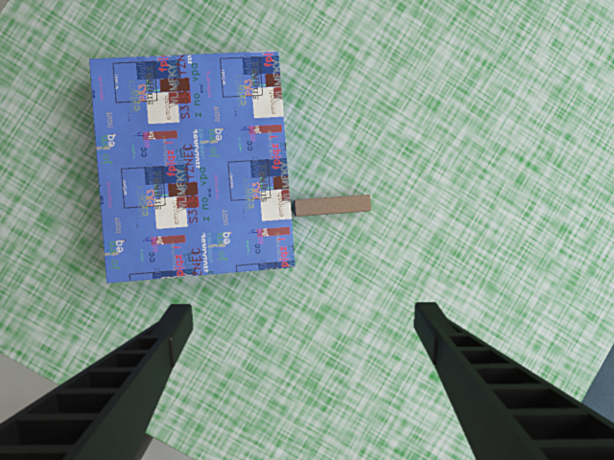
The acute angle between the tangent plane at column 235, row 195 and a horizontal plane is 0°.
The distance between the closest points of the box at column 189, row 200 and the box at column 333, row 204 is 0.2 in.
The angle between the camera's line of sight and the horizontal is 85°.
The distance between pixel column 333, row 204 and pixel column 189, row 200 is 5.1 in.
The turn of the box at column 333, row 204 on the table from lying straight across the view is 4°.
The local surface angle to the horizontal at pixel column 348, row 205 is 0°.
